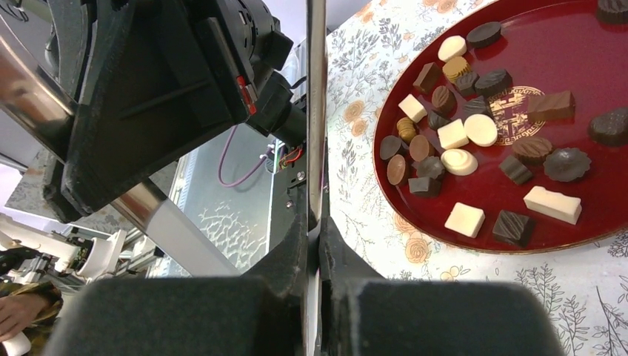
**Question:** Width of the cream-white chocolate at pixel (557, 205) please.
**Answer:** 0.021 m

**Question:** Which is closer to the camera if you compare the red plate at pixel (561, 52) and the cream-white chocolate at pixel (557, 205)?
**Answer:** the cream-white chocolate

